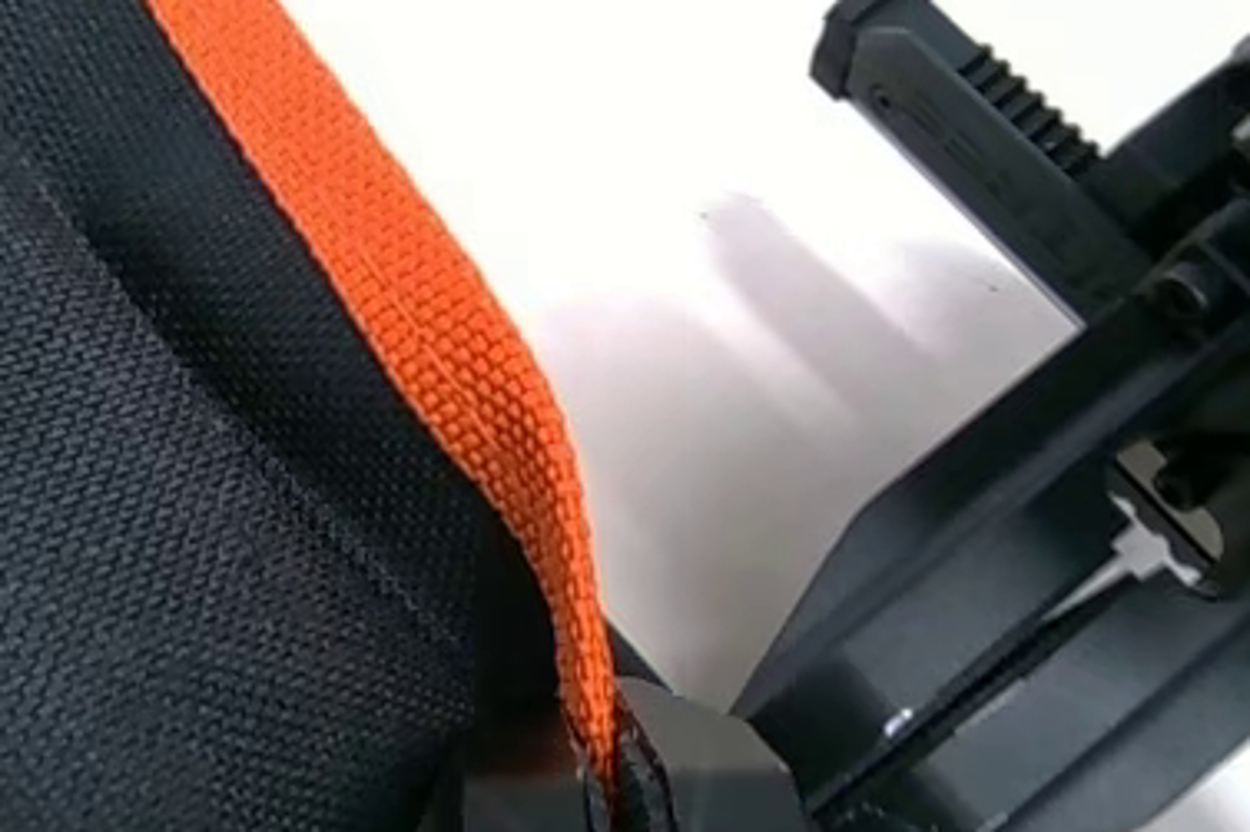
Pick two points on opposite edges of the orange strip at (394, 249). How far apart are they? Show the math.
Physical size ≈ 1.0 cm
Opposite edges: (334, 285), (443, 221)
Size in pixels = √((443 − 334)² + (285 − 221)²) = 126 px
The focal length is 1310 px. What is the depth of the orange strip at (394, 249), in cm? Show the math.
Distance from the camera = focal length × physical size / size in pixels = 1310 × 1.0 / 126 = 10.4 cm
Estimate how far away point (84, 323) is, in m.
0.101
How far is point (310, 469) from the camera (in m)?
0.103
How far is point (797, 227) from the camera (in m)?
0.172
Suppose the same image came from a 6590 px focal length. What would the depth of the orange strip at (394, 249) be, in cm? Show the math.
Distance from the camera = focal length × physical size / size in pixels = 6590 × 1.0 / 126 = 52.3 cm
